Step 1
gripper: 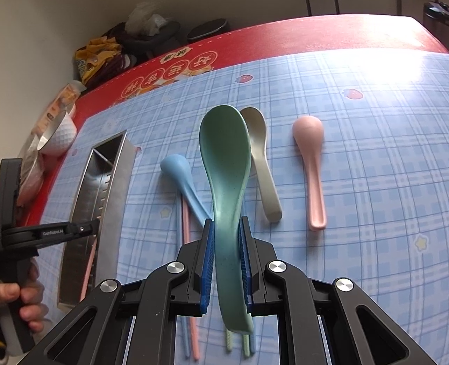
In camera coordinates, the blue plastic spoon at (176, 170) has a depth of 10.3 in.
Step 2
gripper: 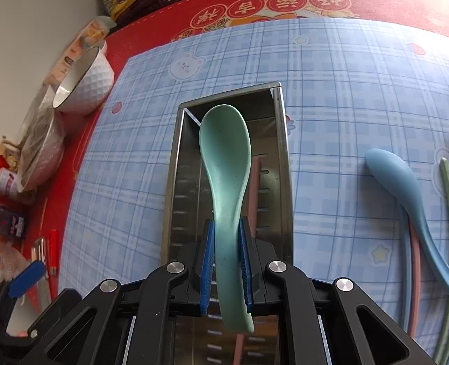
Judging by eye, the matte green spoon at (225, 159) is 5.3 in from the camera.
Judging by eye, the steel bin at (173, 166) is 6.8 in from the camera.
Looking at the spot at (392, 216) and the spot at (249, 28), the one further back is the spot at (249, 28).
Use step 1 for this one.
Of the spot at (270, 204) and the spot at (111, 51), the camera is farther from the spot at (111, 51).
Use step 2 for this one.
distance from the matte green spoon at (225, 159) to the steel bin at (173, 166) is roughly 2.2 in
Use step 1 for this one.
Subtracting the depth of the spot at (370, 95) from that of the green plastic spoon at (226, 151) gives -3.7 in.
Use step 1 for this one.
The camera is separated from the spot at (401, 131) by 7.4 in.
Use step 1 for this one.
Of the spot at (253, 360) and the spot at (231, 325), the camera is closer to the spot at (231, 325).
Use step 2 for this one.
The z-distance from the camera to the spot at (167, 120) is 9.9 in.
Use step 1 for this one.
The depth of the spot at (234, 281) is 4.1 in.
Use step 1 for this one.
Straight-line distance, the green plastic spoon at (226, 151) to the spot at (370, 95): 9.5 in.
